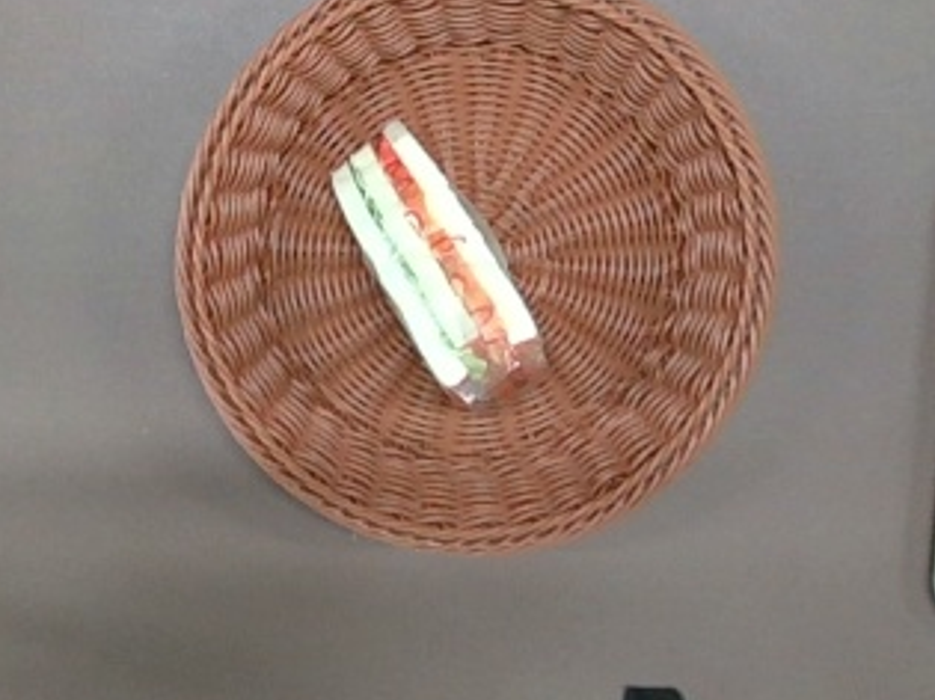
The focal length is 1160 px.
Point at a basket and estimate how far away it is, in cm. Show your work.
Position in the image: (639, 244)
Endpoints: (261, 469), (690, 41)
Apparent span = sqrt((690 - 261)^2 + (469 - 41)^2) = 606 px
True span: about 29.4 cm
Distance from the camera = focal length * true span / apparent span = 1160 * 29.4 / 606 = 56.3 cm
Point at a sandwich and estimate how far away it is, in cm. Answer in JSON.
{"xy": [434, 268], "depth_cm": 52.2}
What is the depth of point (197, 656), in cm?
64.8
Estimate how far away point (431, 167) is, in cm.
55.4
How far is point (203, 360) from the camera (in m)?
0.572
